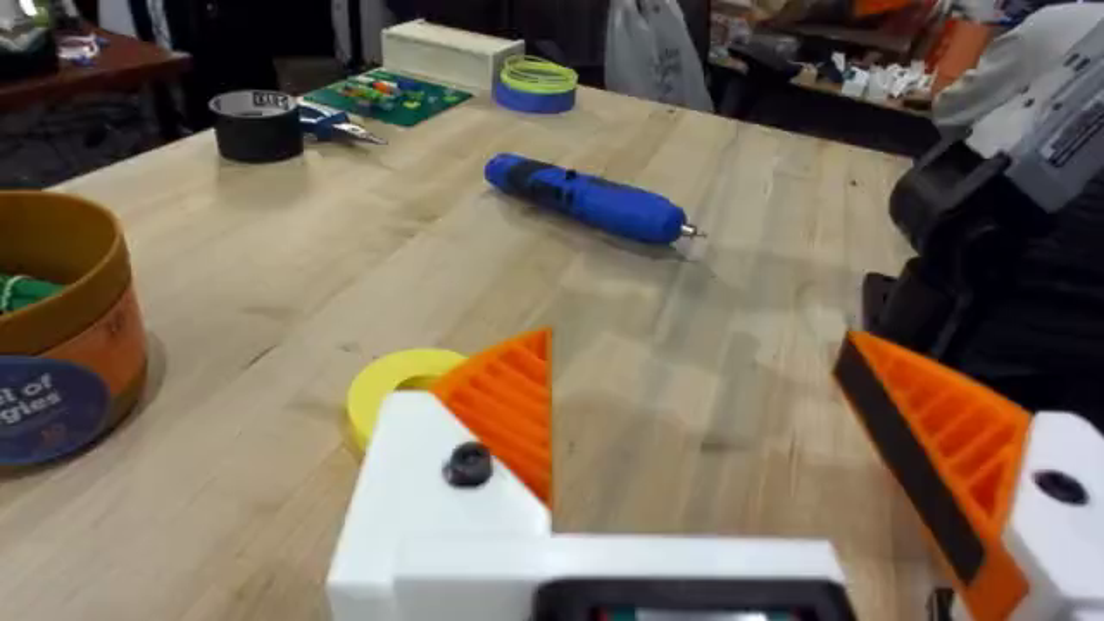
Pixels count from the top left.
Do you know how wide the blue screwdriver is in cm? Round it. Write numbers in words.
Five centimetres
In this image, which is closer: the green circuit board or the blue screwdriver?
The blue screwdriver
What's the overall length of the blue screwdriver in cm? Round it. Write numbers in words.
Twenty-three centimetres
